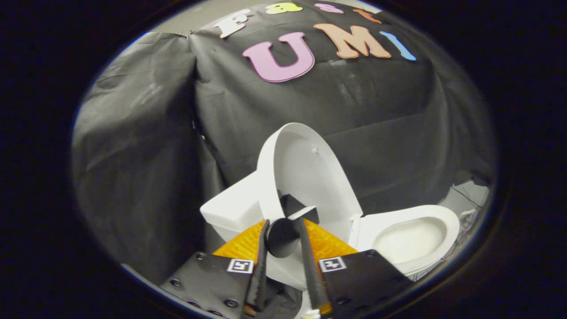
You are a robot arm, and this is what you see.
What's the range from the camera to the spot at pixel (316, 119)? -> About 0.572 metres.
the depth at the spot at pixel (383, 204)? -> About 0.640 metres.
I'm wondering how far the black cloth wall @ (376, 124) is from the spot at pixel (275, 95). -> About 0.471 metres.
